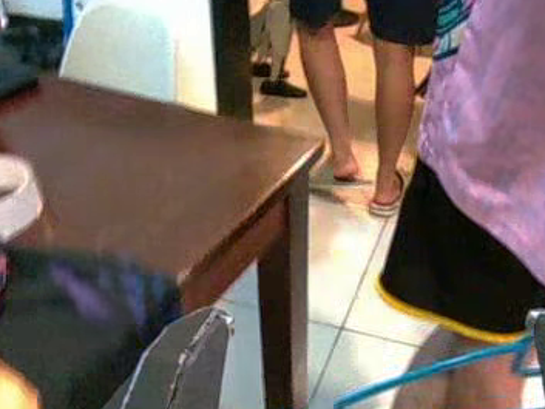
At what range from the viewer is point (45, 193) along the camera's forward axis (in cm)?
61.5

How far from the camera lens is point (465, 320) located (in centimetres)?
62.7

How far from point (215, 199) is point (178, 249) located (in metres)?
0.089

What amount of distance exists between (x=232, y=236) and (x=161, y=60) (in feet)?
1.413

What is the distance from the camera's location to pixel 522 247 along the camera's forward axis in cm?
52.8

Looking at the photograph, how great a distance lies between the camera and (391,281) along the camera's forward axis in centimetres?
70.2

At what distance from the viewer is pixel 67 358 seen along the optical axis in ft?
1.368

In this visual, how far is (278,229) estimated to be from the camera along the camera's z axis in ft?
2.146

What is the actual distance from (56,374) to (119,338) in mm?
49

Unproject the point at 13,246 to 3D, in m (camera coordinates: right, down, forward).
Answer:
(-0.208, 0.035, 0.530)

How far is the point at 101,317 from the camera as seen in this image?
455 millimetres

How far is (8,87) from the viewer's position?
0.817m

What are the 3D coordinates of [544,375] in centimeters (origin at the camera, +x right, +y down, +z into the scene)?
(4.7, 3.0, 10.3)

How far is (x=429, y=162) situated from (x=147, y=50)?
1.583ft

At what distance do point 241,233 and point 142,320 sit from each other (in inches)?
6.15

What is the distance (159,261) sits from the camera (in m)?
0.530

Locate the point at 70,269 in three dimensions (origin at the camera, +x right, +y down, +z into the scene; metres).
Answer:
(-0.155, 0.051, 0.504)
